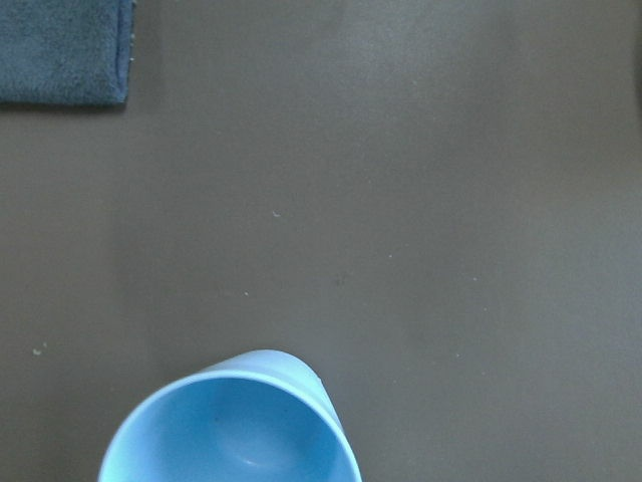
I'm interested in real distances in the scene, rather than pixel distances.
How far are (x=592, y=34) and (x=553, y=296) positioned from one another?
129 mm

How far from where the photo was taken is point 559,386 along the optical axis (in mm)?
216

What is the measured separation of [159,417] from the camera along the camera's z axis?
0.162 meters

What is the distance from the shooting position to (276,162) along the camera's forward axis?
22.4cm

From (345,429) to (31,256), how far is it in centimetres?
17.1

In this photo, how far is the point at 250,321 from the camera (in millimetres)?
220

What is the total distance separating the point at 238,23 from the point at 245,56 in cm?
1.7

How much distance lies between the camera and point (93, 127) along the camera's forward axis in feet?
0.740

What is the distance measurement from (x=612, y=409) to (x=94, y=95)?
28.2cm

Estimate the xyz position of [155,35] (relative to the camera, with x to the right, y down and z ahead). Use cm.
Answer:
(-8.2, -10.0, 22.8)

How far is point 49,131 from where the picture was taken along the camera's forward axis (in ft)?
0.740

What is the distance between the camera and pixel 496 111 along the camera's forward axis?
223mm

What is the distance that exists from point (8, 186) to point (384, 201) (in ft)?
0.598

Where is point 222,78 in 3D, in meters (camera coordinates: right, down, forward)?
(-0.049, -0.078, 0.226)

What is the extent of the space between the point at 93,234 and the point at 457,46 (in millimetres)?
198

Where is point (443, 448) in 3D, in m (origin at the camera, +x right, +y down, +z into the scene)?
(0.056, 0.097, 0.215)

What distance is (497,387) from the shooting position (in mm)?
216

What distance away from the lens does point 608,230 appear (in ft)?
0.720
